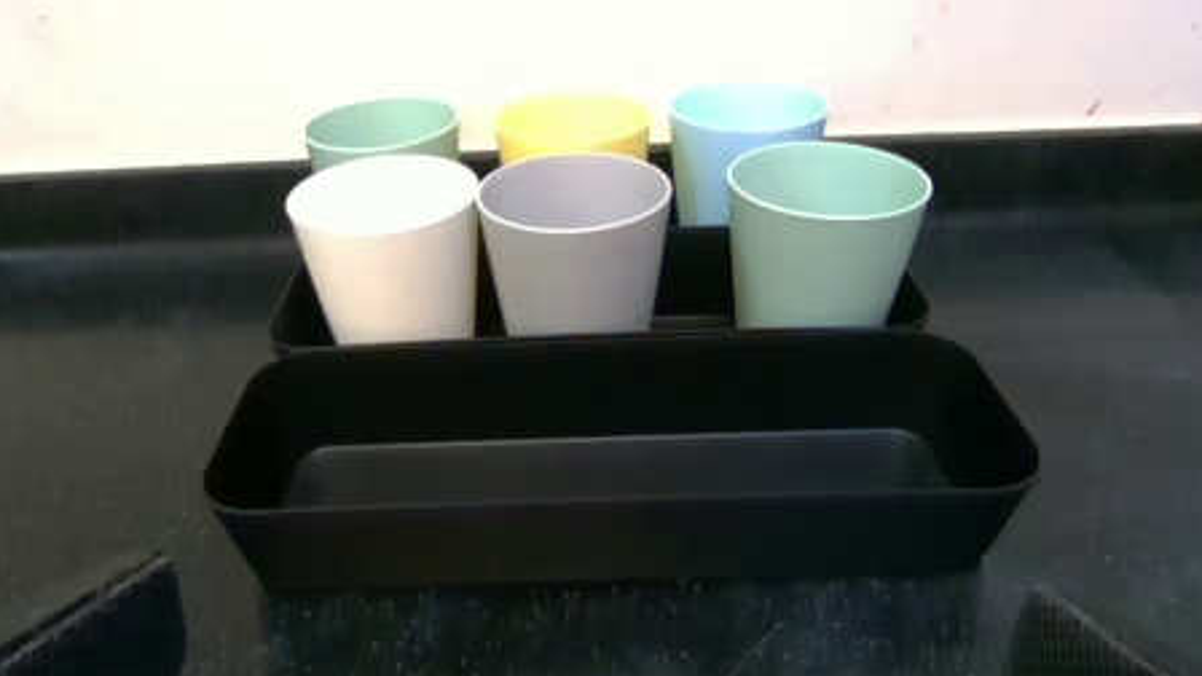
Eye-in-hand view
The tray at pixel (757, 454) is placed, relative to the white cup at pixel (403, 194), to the right in this shot.
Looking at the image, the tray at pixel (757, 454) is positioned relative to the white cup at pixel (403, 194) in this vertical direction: down.
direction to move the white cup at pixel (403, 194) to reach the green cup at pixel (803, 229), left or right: right
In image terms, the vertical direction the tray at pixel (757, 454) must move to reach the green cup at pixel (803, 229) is up.
